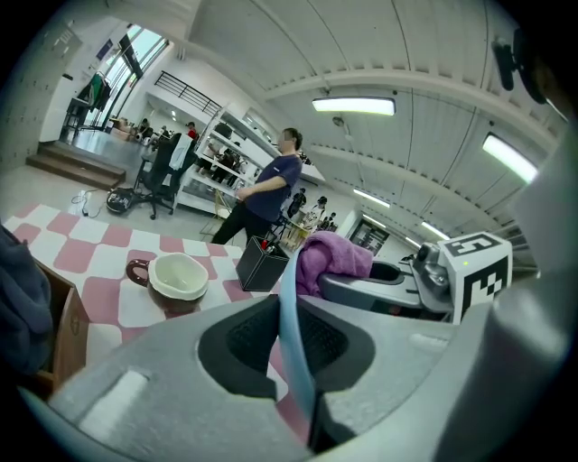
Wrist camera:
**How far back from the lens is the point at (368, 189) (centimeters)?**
378.5 centimeters

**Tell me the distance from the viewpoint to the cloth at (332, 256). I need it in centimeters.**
14.0 centimeters

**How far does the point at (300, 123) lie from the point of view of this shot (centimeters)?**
271.8 centimeters

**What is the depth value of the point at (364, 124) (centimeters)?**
176.2 centimeters

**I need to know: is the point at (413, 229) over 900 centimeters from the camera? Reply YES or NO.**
NO

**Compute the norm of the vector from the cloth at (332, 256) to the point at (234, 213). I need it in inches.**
48.0 inches

